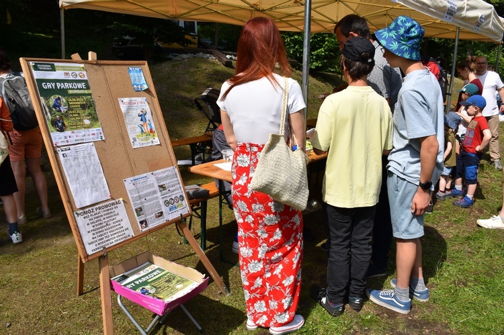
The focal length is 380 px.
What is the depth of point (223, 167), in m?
3.159
